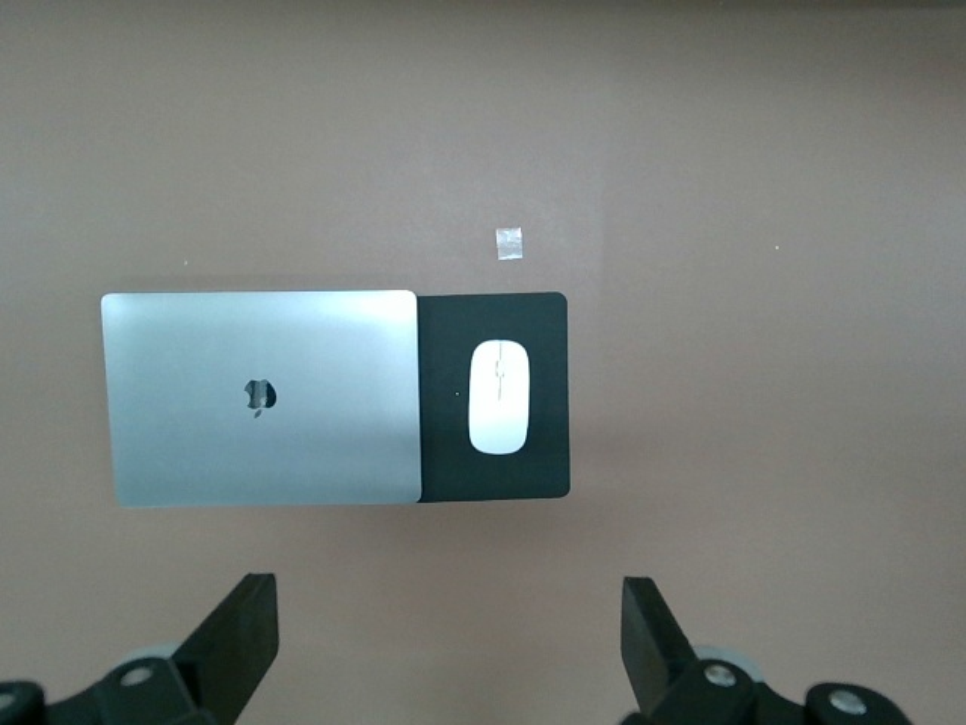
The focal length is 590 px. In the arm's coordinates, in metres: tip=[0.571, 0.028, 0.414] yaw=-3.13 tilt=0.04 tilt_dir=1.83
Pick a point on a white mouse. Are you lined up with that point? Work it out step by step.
White mouse: at (501, 363)
Going straight down, the gripper lands at: (473, 379)
Offset right in the picture ~ 0.028 m
Offset up in the picture ~ 0.016 m
Picture right, in the arm's axes = (cos(yaw), sin(yaw)) = (cos(-3.13), sin(-3.13)) = (-1.000, -0.012)
Picture up, in the arm's axes = (-sin(yaw), cos(yaw)) = (0.012, -1.000)
Move = offset right * picture right + offset up * picture up = 0.028 * (-1.000, -0.012) + 0.016 * (0.012, -1.000) = (-0.028, -0.016) m
Goal = tip + move = (0.571, 0.028) + (-0.028, -0.016) = (0.543, 0.012) m
Length of the move = sqrt((-0.028)**2 + (-0.016)**2) = 0.032 m
Lined up (within 0.02 m)? 0.032 >= 0.02, so no
